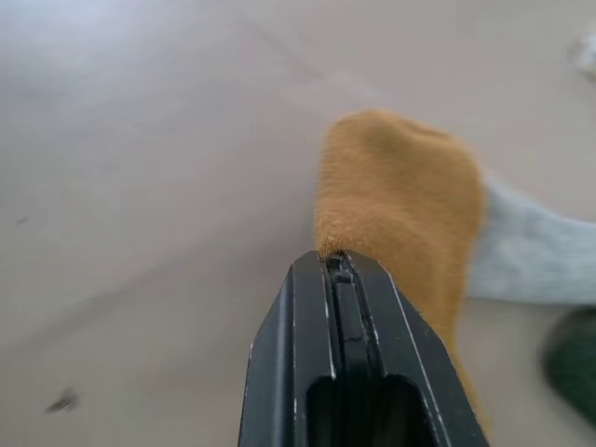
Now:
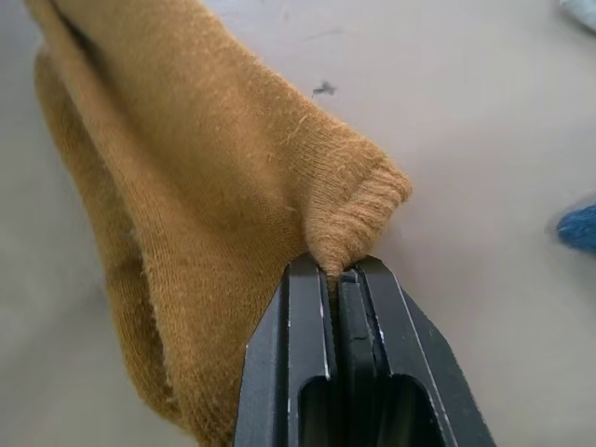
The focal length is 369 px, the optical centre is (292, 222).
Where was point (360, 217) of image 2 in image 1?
moved
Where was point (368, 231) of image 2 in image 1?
moved
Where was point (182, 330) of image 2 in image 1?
out of view
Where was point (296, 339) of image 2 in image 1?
moved
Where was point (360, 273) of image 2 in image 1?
on the gripper
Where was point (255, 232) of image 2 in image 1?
out of view
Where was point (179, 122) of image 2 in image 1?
out of view
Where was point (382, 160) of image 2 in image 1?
moved
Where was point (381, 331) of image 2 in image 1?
on the gripper
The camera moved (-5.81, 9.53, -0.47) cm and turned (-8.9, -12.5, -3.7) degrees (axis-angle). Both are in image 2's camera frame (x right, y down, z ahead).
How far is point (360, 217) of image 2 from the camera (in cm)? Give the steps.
In image 1: it moved, so can't triangulate
Depth ~ 9.2 cm
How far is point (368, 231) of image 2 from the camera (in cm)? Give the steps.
In image 1: it moved, so can't triangulate
Depth ~ 9.1 cm
